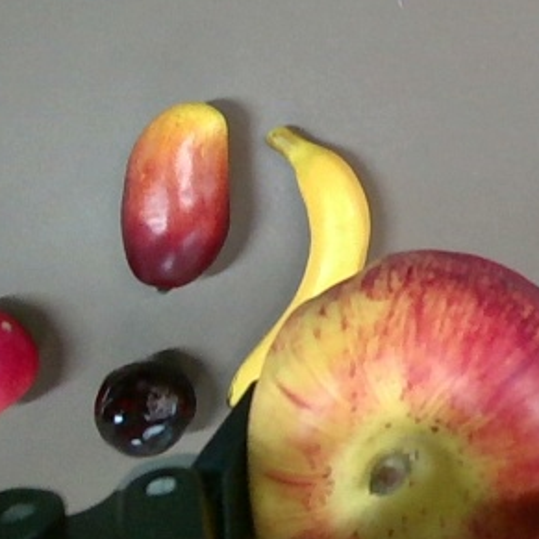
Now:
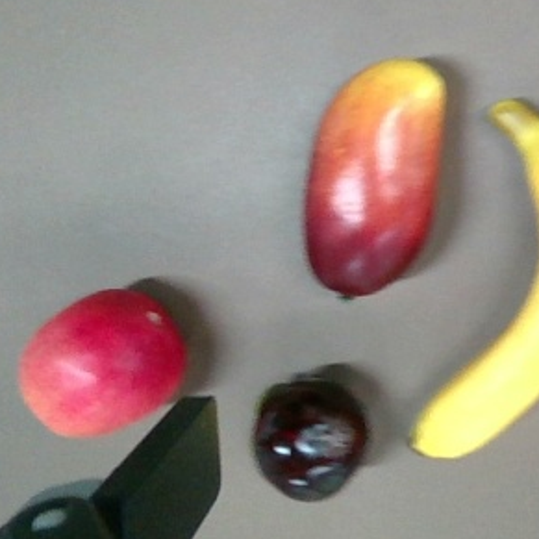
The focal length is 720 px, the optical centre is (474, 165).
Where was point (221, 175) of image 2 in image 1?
[58, 205]
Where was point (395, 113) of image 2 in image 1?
[185, 144]
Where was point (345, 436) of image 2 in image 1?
[171, 400]
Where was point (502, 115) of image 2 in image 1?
[276, 139]
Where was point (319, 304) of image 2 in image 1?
[148, 302]
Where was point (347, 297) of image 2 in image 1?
[164, 290]
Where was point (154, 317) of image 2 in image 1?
[6, 326]
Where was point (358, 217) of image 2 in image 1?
[163, 225]
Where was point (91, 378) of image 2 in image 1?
out of view
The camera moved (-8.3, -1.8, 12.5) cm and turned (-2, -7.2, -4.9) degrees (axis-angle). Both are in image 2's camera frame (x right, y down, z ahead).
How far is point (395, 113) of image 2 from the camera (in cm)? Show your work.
Match in image 1: (185, 144)
Lens distortion: small
Corrected for the turn = (185, 144) rotated by (2, 7.2, 4.9) degrees = (289, 100)
Parallax in x = 289 - 395 = -106 px
Pixels from centre = 289 - 474 = -185 px
Depth = (focal length * move right - pixels from centre * move ahead) / parallax = (720 * (-8.3) - (-185) * 12.5) / (-106) = (-5976 - (-2312.5)) / (-106) = -3663.5 / (-106) = 34.6 cm
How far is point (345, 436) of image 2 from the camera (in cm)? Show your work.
Match in image 1: (171, 400)
Lens distortion: small
Corrected for the turn = (171, 400) rotated by (2, 7.2, 4.9) degrees = (258, 341)
Parallax in y = 341 - 436 = -95 px
Pixels from centre = 341 - 165 = 176 px
Depth = (focal length * move down - pixels from centre * move ahead) / parallax = (720 * (-1.8) - 176 * 12.5) / (-95) = (-1296 - 2200) / (-95) = -3496 / (-95) = 36.8 cm
